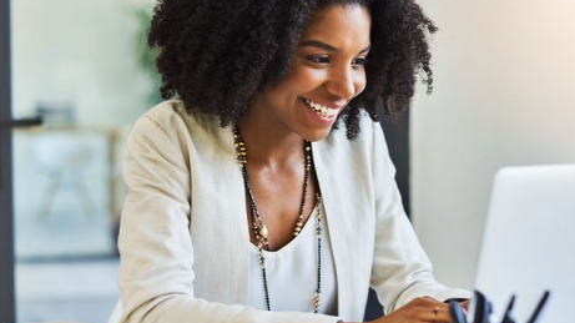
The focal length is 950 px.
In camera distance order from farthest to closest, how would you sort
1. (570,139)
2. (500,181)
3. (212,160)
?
(570,139) > (212,160) > (500,181)

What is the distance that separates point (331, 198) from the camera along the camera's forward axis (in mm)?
1643

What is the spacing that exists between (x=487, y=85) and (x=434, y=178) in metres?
0.33

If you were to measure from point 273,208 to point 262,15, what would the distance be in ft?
1.09

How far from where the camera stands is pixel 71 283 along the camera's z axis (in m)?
2.87

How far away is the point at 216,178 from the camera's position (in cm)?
157

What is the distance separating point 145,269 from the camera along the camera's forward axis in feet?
4.54

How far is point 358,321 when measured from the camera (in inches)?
64.3

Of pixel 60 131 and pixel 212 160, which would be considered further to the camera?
pixel 60 131

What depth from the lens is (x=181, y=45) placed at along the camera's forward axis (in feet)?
5.42

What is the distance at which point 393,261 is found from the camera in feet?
5.52

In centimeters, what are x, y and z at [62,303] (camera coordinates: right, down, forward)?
(-68, 43, 290)

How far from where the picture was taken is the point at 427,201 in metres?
2.76

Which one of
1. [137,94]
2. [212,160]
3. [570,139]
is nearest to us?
[212,160]

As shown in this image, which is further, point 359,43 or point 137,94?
point 137,94

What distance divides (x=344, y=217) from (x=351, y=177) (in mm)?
88

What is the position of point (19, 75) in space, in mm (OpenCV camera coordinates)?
(-776, -249, 2765)

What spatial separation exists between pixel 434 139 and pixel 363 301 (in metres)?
1.17

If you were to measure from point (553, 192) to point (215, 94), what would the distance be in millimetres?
753

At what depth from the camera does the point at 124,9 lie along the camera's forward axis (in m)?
2.85

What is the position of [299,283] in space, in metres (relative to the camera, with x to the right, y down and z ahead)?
(0.02, 0.21, 1.61)

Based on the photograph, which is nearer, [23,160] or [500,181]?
[500,181]

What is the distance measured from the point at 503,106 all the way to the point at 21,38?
1.38 meters
